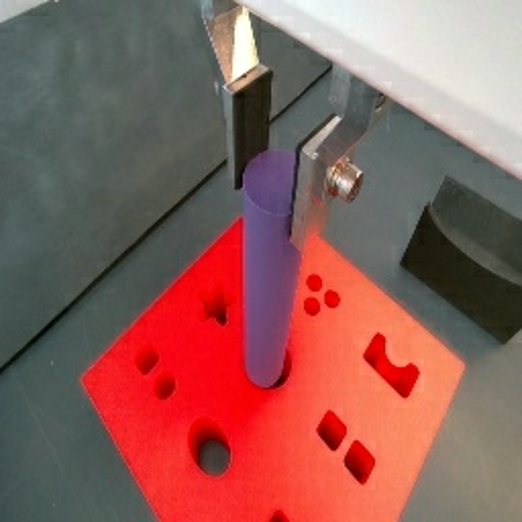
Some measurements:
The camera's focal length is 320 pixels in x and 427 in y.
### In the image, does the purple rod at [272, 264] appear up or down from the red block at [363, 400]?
up

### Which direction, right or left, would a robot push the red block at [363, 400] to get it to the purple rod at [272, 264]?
left

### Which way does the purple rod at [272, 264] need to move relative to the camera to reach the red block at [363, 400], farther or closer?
farther

